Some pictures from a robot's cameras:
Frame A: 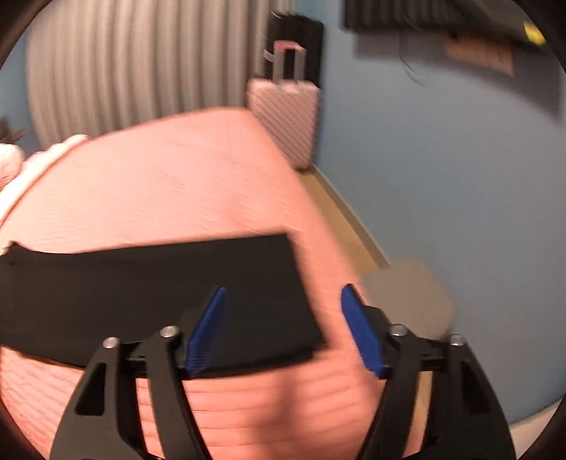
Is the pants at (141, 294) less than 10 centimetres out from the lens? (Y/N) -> N.
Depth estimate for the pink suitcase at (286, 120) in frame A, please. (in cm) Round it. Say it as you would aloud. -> One hundred twenty-six centimetres.
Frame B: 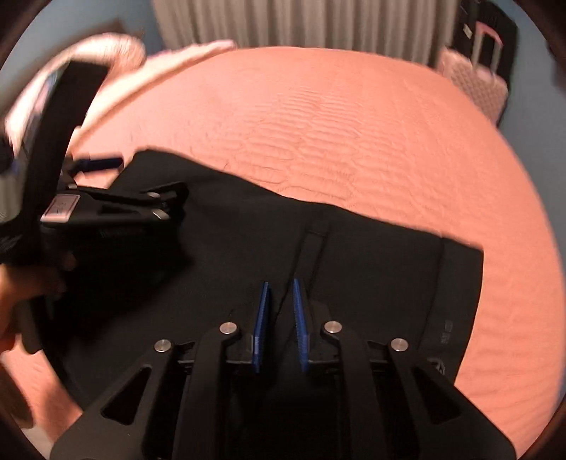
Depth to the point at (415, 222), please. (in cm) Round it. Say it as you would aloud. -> Nineteen centimetres.
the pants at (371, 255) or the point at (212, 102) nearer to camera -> The pants at (371, 255).
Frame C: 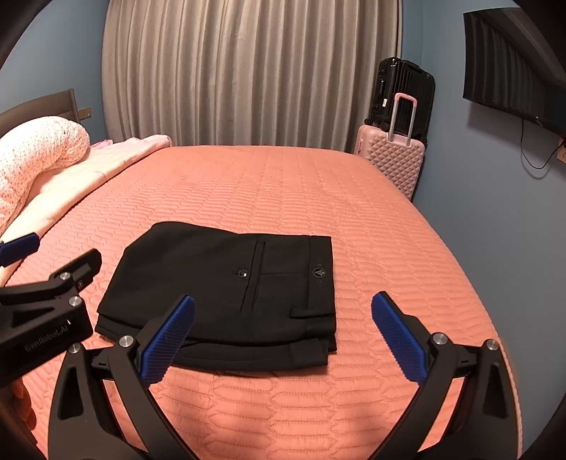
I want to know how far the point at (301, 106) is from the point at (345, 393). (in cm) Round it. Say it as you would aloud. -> One hundred fifty-seven centimetres.
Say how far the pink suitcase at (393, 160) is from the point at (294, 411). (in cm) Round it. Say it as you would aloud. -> One hundred thirty-six centimetres.
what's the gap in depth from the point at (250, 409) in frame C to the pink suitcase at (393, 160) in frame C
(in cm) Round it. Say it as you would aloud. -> One hundred centimetres.
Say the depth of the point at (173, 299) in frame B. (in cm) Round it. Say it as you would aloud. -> Fourteen centimetres.
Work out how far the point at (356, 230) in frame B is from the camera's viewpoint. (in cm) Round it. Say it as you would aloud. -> Sixteen centimetres.
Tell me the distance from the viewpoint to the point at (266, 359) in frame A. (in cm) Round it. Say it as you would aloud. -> Twenty-two centimetres.
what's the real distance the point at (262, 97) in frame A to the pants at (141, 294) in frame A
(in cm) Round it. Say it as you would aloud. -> One hundred twenty-four centimetres.
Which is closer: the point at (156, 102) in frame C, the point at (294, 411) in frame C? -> The point at (294, 411) in frame C.
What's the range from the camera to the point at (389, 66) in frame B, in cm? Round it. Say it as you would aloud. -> Fifty-five centimetres.
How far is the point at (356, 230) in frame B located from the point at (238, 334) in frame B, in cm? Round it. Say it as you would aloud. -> Twelve centimetres.
